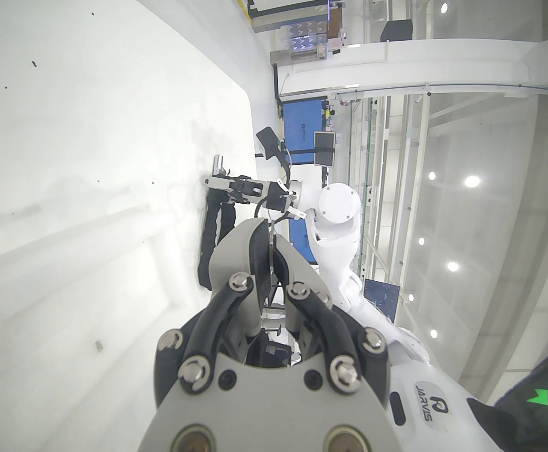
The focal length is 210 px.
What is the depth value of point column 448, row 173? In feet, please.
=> 11.9
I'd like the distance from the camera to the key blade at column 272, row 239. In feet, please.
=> 0.4
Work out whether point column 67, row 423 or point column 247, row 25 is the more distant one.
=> point column 247, row 25
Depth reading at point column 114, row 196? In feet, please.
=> 0.8
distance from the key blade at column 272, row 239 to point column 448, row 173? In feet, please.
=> 16.2
